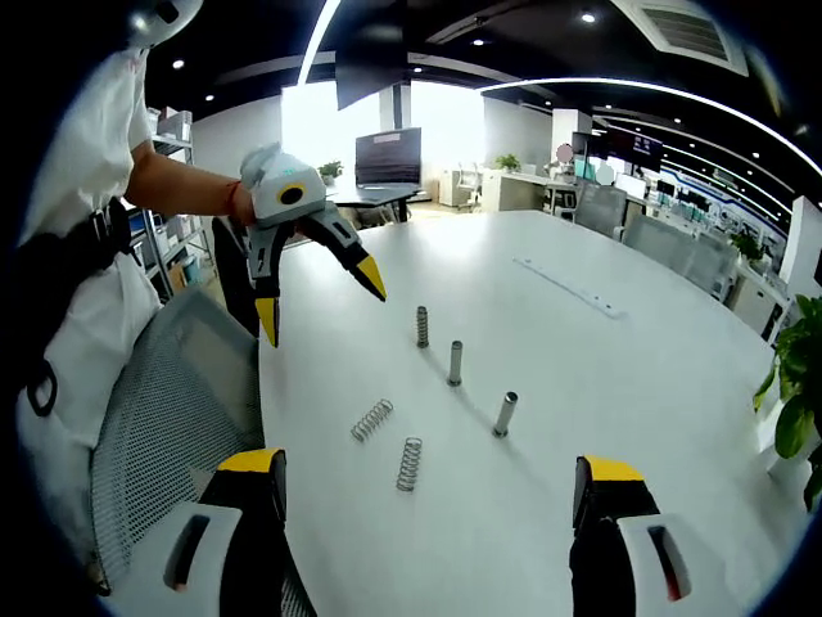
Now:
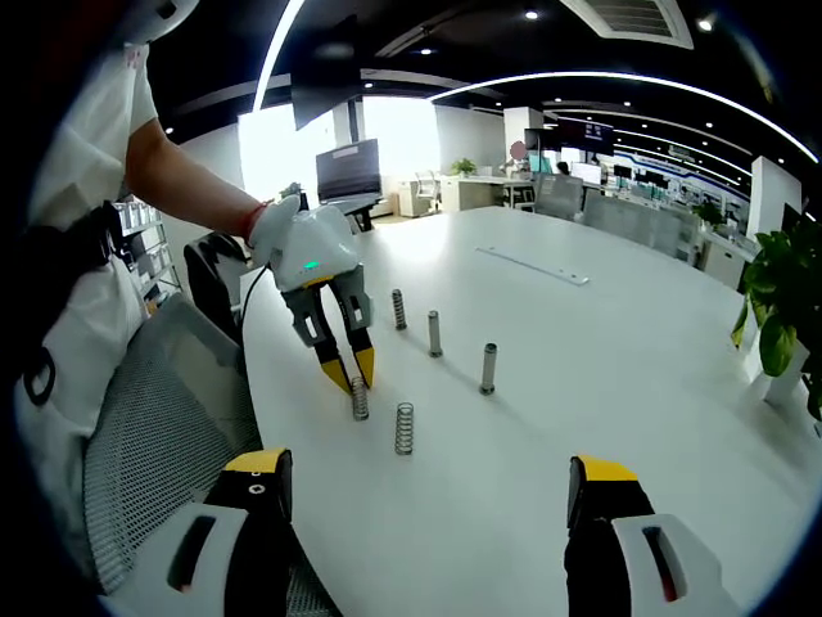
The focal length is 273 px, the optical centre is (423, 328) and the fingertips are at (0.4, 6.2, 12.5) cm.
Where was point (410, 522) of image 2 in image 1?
[401, 556]
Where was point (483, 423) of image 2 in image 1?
[492, 468]
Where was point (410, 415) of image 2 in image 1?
[417, 451]
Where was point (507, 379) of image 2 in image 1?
[524, 424]
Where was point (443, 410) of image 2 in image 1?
[452, 448]
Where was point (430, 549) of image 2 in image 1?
[415, 583]
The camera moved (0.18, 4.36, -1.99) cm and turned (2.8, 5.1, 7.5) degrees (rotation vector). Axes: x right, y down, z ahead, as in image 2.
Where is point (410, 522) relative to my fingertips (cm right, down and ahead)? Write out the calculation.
Match in image 1: (401, 556)
Lens distortion: too large to triangulate
Depth by eye: about 17.0 cm
Right of the camera: about -1.0 cm
Down from the camera: about 14.7 cm
From the fingertips = (right, down, depth) - fingertips = (-1.0, 14.7, 17.0) - (0.4, 6.2, 12.5) = (-1.4, 8.5, 4.5) cm
Would the fingertips close on that exact spot? no
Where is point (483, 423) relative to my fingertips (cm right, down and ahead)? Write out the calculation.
Match in image 1: (492, 468)
Lens distortion: too large to triangulate
Depth by eye: about 24.6 cm
Right of the camera: about 5.8 cm
Down from the camera: about 9.1 cm
From the fingertips = (right, down, depth) - fingertips = (5.8, 9.1, 24.6) - (0.4, 6.2, 12.5) = (5.4, 2.9, 12.1) cm
Would the fingertips close on that exact spot? no
